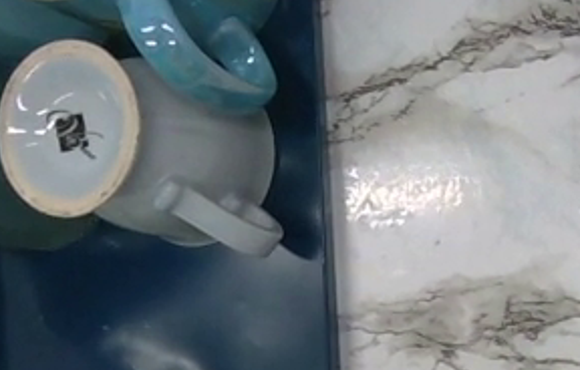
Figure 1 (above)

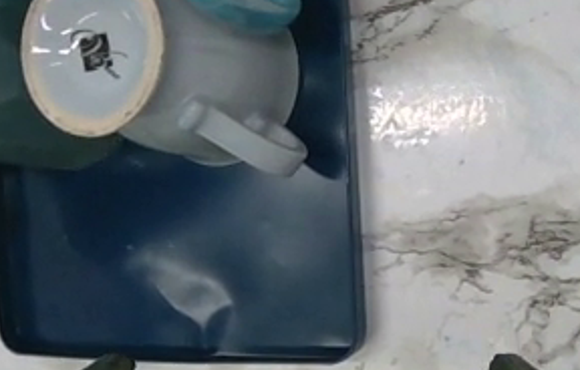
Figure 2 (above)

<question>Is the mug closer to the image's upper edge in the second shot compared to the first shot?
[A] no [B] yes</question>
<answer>B</answer>
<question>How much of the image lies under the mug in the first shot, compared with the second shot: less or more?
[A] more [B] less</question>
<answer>B</answer>
